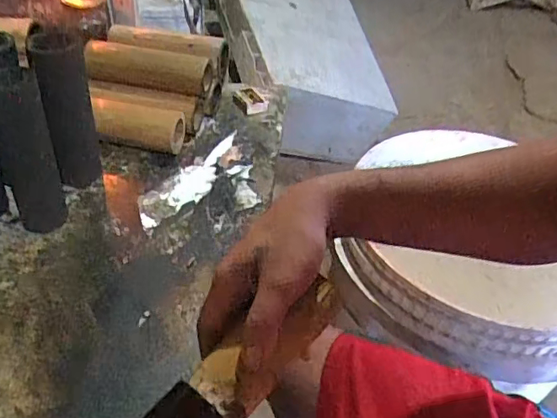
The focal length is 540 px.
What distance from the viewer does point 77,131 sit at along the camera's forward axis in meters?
0.680

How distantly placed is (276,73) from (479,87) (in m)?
0.971

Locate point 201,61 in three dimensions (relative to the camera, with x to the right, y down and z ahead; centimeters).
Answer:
(-10.6, -20.4, 73.9)

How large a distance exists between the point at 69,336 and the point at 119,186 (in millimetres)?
225

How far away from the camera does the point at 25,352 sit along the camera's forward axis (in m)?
0.465

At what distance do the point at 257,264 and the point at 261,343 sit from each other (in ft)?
0.175

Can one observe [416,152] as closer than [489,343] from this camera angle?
No

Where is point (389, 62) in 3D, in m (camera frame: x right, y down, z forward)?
(0.314, -0.415, 1.554)

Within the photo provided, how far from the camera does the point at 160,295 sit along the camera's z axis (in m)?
0.531

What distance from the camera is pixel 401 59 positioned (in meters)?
1.568

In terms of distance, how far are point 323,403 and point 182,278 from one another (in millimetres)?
185

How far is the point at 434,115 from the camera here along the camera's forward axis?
1738 millimetres

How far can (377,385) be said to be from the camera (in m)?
0.529

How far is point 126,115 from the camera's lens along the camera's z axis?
0.699m

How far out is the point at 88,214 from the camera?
0.615 metres

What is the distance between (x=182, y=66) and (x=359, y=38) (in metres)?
0.625

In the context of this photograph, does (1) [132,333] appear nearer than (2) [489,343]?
Yes

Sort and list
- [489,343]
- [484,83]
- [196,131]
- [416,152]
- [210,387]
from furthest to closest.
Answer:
1. [484,83]
2. [416,152]
3. [196,131]
4. [489,343]
5. [210,387]

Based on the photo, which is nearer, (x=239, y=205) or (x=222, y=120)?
(x=239, y=205)

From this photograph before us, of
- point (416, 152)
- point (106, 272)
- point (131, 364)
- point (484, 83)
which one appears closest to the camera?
point (131, 364)

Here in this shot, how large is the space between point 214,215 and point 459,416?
1.069 feet

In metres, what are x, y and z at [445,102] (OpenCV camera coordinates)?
(0.519, -0.333, 1.721)

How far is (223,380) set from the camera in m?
0.355
